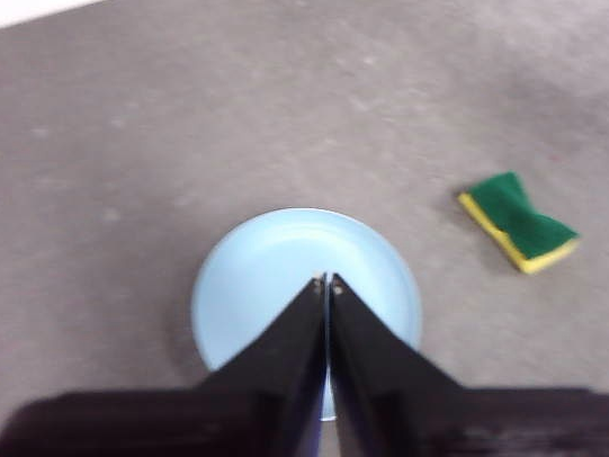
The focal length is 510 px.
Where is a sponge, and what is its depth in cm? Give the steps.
Location: (535, 240)
Endpoints: (485, 181), (556, 260)
Apparent span = √((556 - 485)² + (260 - 181)²) = 106 px
Actual span ≈ 10.8 cm
Distance from the camera = focal length · actual span / apparent span = 510 · 10.8 / 106 = 52.0 cm
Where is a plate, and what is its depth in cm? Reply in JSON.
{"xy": [267, 259], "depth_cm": 50.8}
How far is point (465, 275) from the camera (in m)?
0.53
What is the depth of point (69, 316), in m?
0.46
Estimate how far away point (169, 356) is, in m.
0.45
